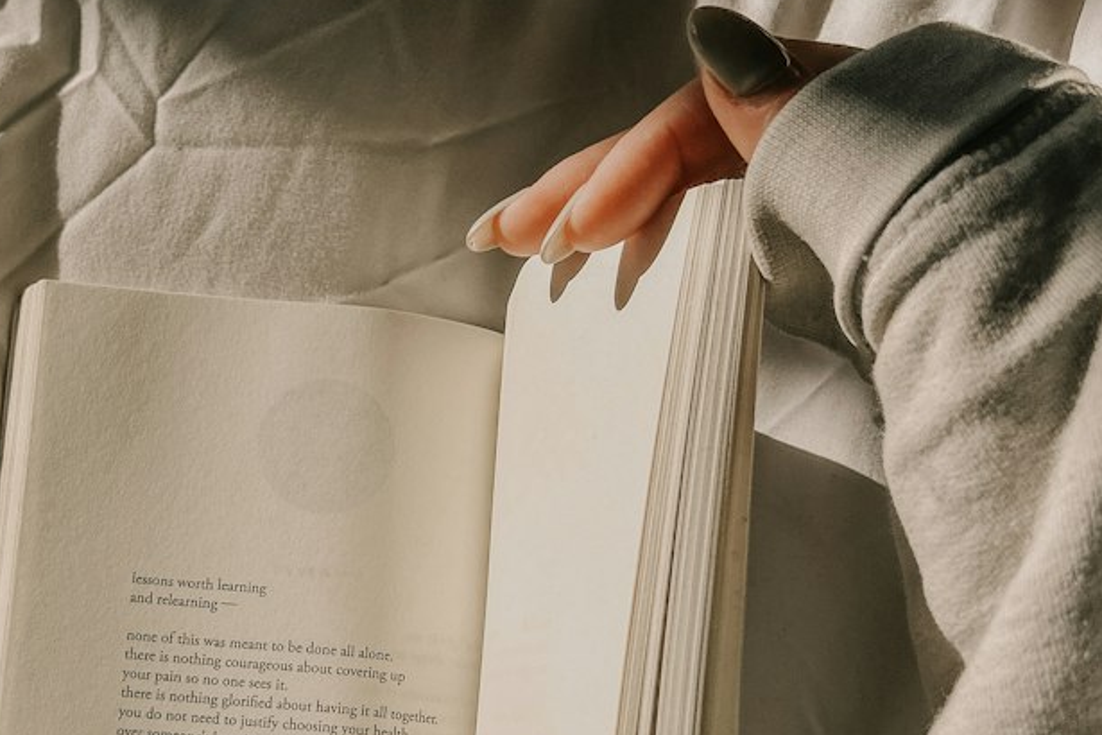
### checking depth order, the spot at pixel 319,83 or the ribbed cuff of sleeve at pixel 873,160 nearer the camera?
The ribbed cuff of sleeve at pixel 873,160

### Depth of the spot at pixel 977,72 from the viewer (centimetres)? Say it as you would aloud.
Forty-seven centimetres

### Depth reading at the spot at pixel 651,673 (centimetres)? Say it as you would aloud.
Forty-six centimetres

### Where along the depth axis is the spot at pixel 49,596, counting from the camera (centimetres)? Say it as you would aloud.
Fifty-two centimetres

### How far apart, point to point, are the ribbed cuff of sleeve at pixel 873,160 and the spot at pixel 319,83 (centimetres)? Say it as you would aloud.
Fourteen centimetres

